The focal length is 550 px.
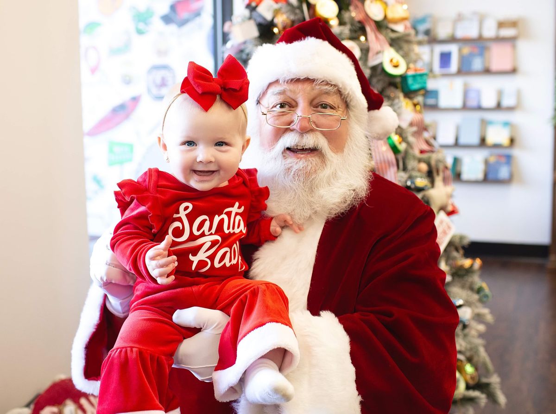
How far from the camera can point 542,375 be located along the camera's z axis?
3719 mm

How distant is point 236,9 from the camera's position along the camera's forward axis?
12.8 feet

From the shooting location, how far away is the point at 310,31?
1.87 meters

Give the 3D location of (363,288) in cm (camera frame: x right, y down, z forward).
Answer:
(24, 23, 156)

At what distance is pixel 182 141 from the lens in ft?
4.25

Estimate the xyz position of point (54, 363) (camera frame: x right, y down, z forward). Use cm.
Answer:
(-91, 64, 222)

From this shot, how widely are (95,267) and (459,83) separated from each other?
625 cm

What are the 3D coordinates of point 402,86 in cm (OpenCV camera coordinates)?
(66, -63, 289)

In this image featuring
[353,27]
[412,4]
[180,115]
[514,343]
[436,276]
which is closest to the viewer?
[180,115]

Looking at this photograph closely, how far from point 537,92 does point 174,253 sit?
6.42 metres

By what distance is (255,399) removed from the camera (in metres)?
1.14

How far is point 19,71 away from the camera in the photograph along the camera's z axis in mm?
1891

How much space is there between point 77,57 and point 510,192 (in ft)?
19.6

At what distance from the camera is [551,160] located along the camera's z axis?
6.63m

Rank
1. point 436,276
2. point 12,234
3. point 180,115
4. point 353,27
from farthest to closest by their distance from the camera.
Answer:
point 353,27
point 12,234
point 436,276
point 180,115

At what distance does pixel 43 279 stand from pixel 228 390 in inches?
45.4

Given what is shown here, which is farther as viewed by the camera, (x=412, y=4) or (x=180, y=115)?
(x=412, y=4)

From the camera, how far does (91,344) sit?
161 centimetres

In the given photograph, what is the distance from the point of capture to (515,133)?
674 centimetres

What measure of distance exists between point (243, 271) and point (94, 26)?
7.52ft

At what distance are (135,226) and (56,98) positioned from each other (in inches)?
40.6

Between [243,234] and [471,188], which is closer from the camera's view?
[243,234]

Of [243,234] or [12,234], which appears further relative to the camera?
[12,234]
